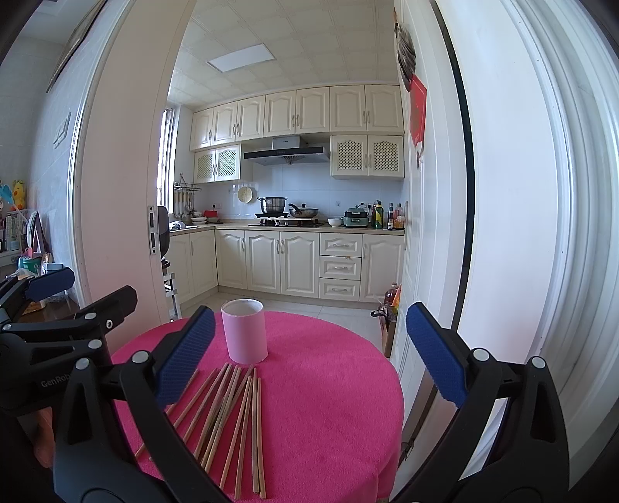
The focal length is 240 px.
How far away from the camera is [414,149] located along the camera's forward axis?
92.1 cm

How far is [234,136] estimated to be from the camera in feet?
8.75

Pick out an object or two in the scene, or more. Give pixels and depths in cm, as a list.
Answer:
- upright pink cylindrical holder (244, 331): 39.1 cm
- pink cloth (328, 406): 26.9 cm

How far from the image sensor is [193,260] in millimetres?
2355

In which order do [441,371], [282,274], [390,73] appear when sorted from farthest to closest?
[282,274], [390,73], [441,371]

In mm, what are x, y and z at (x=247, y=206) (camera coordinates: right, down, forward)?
(-843, -424, 3083)

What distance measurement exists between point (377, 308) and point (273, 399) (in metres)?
2.26

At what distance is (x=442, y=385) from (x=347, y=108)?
2.67 metres

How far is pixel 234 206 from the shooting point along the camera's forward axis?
311.9cm

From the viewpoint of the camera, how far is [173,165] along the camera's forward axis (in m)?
2.57

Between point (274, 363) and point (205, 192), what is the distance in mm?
3272

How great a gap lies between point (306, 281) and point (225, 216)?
4.911ft

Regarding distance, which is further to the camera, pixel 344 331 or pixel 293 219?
pixel 293 219

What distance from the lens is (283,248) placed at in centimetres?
255.8

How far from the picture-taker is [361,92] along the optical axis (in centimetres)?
220.5

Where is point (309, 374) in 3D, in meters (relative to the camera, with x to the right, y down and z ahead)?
(-0.002, 0.220, 0.345)

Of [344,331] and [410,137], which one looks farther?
[410,137]

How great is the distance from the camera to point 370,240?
7.764ft
